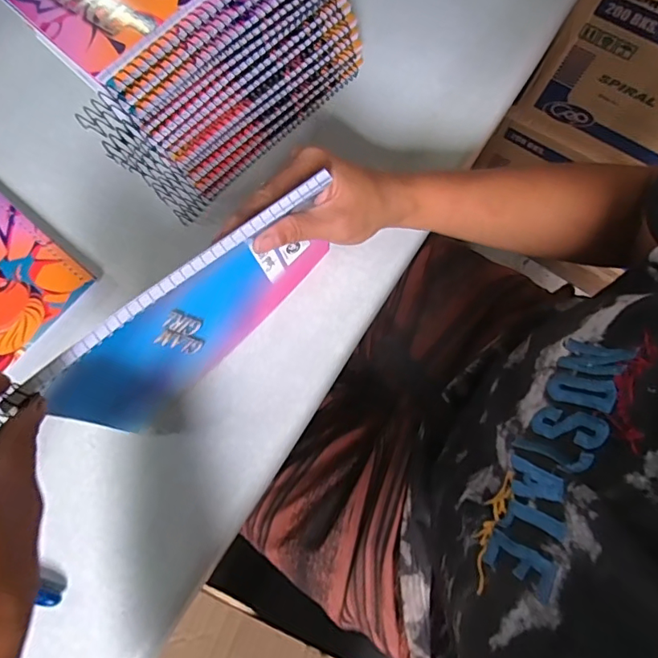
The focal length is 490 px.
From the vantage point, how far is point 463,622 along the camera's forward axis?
27.1 centimetres

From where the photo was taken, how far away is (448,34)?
44.0cm

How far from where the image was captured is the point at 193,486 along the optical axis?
1.241 ft

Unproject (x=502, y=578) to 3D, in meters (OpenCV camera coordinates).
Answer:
(0.083, 0.113, 0.260)

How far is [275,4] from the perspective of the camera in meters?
0.306

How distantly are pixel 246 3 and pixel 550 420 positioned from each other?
31.6cm

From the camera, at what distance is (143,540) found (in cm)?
37.3

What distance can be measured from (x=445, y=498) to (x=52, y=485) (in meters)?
0.272

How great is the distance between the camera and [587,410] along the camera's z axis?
0.262 metres

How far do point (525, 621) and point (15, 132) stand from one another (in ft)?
1.699

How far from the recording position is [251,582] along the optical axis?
0.567m

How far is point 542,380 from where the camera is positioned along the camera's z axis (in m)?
0.306

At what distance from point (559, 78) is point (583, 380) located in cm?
59.6

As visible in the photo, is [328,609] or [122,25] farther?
[328,609]

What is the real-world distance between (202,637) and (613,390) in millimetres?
464

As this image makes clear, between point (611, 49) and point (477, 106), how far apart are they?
0.325 metres

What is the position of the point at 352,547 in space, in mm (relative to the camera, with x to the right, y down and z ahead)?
(22, 190, 495)

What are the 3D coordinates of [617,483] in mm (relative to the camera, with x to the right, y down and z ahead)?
(127, 64, 232)

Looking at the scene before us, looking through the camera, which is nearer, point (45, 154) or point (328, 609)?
point (45, 154)

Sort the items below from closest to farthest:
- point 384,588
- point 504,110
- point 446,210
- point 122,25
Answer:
point 122,25
point 446,210
point 504,110
point 384,588

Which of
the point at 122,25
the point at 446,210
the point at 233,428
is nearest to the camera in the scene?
the point at 122,25

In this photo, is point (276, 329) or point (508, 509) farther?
point (276, 329)

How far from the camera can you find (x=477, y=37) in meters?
0.439
